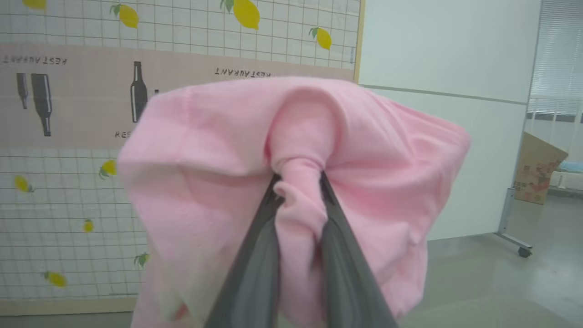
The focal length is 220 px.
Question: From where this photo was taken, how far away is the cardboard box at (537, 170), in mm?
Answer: 1887mm

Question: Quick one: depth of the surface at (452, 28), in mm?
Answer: 990mm

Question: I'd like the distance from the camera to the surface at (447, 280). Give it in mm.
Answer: 990mm

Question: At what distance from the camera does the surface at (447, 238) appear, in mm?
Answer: 1249mm

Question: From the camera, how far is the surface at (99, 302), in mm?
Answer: 763mm

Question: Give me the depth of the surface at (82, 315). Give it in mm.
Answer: 716mm

